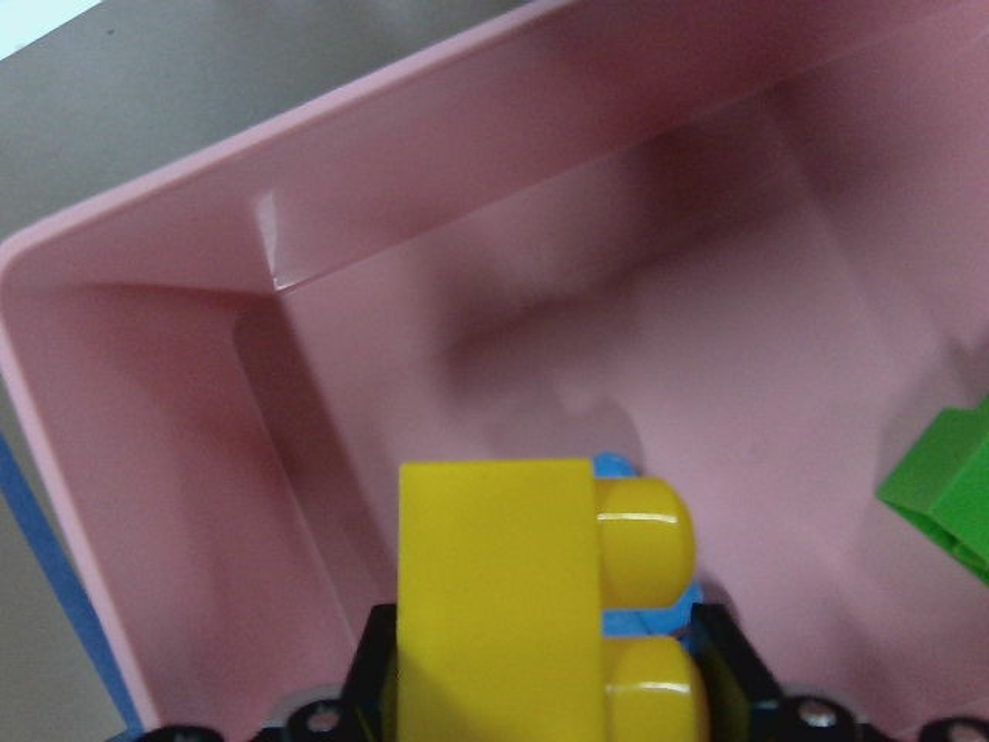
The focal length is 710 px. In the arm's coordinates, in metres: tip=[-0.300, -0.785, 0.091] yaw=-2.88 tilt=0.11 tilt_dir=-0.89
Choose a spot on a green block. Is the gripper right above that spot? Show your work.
Green block: at (938, 486)
Spot straight below the gripper: (554, 630)
Offset right in the image ≈ 0.117 m
Offset up in the image ≈ 0.023 m
Image right, in the arm's axes = (cos(yaw), sin(yaw)) = (cos(-2.88), sin(-2.88)) = (-0.966, -0.259)
Image up, in the arm's axes = (-sin(yaw), cos(yaw)) = (0.259, -0.966)
Move = offset right × image right + offset up × image up = 0.117 × (-0.966, -0.259) + 0.023 × (0.259, -0.966) = (-0.107, -0.053) m
New position = tip + move = (-0.300, -0.785) + (-0.107, -0.053) = (-0.407, -0.838) m
Length of the move = √((-0.107)² + (-0.053)²) = 0.119 m
Lined up (within 0.02 m)? 0.119 ≥ 0.02, so no
